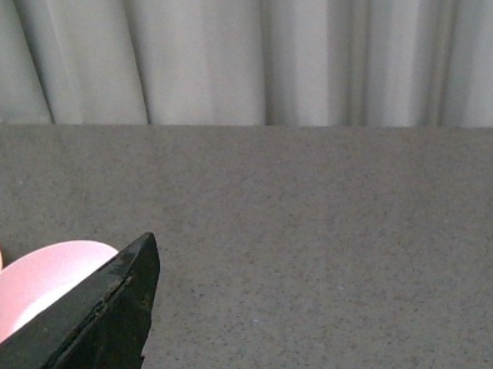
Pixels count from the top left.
### What horizontal-and-vertical displacement aligns the gripper with the plate at pixel (x=49, y=272)? No need to be exact.
Left 24 cm, down 26 cm

### How far forward along the tool axis does the plate at pixel (x=49, y=272) sit relative to the gripper's fingertips? No need to be exact.
25 cm

